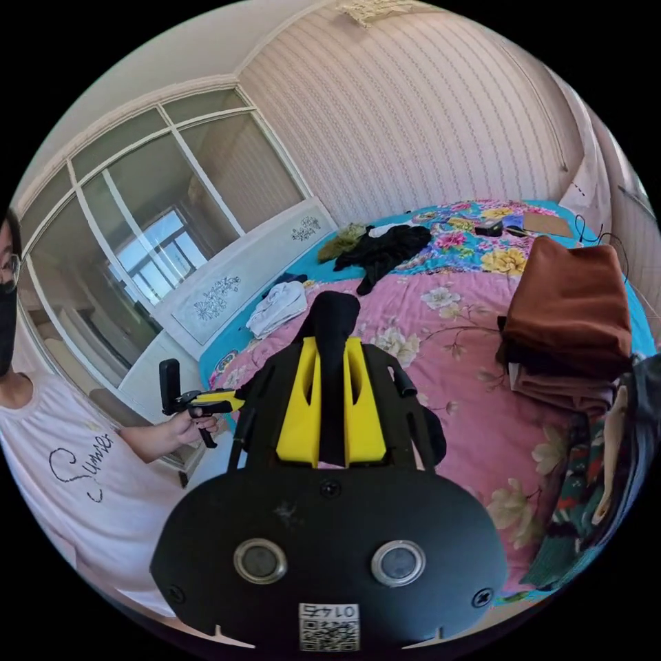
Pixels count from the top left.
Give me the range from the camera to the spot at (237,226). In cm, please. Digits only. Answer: 117
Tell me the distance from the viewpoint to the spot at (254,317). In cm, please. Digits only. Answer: 89
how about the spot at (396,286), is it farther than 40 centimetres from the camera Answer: Yes.
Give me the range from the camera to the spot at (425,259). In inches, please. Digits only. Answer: 27
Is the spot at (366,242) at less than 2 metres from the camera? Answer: Yes.
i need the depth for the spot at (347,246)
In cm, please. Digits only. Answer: 112
